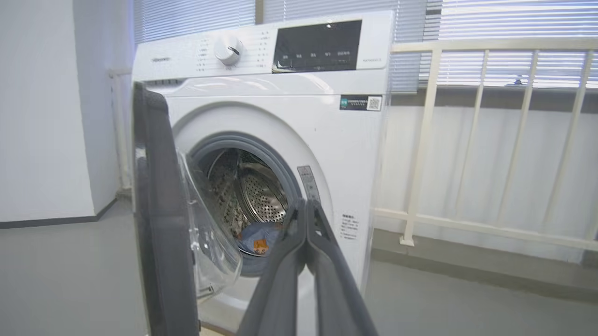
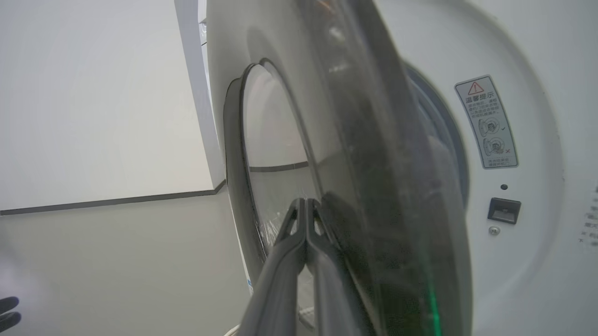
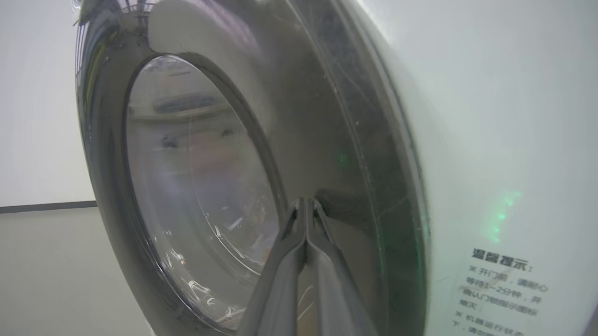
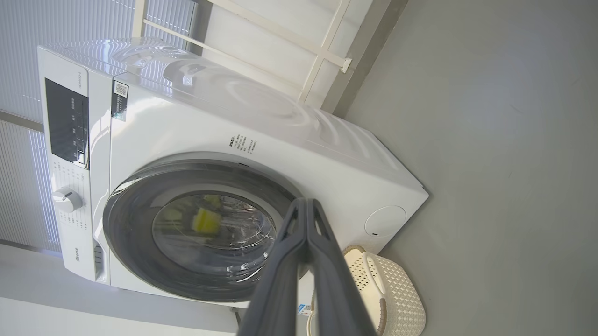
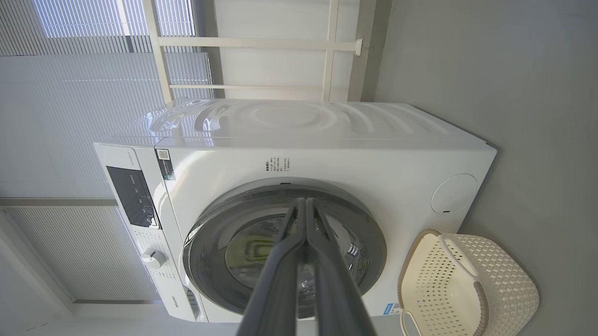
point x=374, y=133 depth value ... 466 mm.
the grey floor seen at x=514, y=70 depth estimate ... 406 mm.
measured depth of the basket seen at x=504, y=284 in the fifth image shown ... 354 mm.
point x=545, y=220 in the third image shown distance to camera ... 66 mm.
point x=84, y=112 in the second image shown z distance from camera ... 1331 mm.
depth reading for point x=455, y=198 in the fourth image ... 474 mm.
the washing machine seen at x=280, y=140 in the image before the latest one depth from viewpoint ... 412 mm.
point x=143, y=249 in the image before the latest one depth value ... 507 mm.
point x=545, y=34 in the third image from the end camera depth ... 58 mm.
